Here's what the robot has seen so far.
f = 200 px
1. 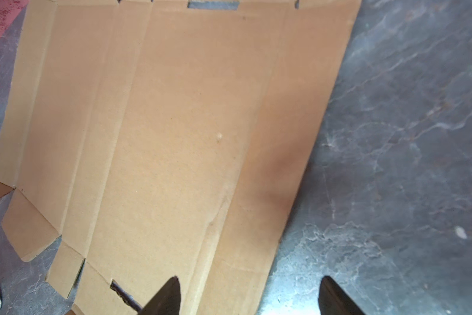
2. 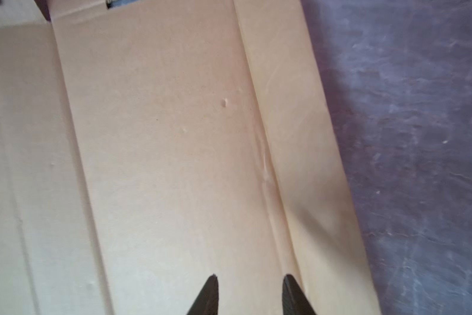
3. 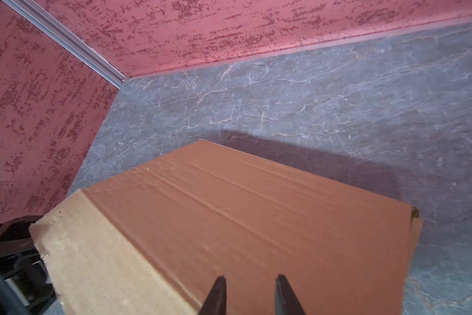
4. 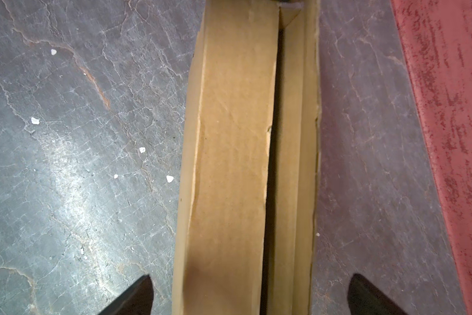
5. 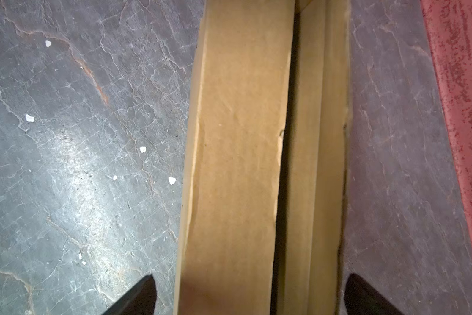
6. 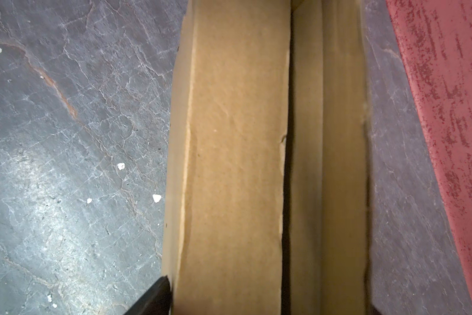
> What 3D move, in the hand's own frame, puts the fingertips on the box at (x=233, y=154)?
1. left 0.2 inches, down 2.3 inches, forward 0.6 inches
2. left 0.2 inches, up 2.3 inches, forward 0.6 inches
2.
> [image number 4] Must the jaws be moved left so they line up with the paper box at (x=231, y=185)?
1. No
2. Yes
2.
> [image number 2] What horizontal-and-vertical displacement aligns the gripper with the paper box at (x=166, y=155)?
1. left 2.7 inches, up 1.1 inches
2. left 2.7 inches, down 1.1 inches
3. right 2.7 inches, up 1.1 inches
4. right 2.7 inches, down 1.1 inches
1.
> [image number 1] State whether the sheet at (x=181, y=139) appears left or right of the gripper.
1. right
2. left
2.
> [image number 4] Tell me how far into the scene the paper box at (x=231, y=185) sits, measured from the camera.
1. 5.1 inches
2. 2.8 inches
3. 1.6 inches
1.
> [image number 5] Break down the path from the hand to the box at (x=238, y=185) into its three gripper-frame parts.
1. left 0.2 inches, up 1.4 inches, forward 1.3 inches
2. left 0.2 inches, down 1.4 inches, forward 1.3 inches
1.
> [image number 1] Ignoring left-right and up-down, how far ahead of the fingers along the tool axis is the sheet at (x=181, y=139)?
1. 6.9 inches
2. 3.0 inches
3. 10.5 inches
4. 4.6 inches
4.
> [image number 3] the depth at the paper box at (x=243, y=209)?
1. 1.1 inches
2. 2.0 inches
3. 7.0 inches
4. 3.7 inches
3.
